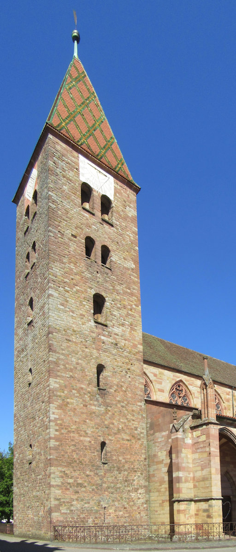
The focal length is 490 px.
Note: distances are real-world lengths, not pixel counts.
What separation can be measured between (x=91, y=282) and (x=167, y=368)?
821 centimetres

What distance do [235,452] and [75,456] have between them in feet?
25.3

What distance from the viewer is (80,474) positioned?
50.5ft

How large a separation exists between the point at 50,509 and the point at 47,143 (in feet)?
44.4

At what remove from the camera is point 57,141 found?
2008 centimetres

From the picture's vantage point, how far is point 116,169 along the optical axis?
75.9ft

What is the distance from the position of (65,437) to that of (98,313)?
539 cm

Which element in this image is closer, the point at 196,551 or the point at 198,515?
the point at 196,551

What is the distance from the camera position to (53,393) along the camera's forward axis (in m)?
15.6

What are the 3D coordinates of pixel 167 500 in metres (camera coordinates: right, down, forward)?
(1.74, 7.91, 17.09)

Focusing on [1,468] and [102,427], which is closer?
[102,427]

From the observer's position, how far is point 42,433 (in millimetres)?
15758

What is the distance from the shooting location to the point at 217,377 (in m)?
29.5

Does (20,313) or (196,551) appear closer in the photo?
(196,551)

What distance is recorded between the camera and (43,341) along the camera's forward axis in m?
16.9

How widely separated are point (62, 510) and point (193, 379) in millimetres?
13257

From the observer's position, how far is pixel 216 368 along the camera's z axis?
31.8 m

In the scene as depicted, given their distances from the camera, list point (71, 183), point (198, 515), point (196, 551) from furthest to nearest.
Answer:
1. point (71, 183)
2. point (198, 515)
3. point (196, 551)

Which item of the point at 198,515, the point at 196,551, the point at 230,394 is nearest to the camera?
the point at 196,551

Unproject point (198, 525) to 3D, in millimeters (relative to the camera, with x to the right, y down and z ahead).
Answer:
(2557, 7933, 15430)

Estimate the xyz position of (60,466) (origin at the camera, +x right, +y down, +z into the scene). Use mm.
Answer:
(-1765, 5862, 14930)

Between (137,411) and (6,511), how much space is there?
1937 cm

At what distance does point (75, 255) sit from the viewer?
18.5m
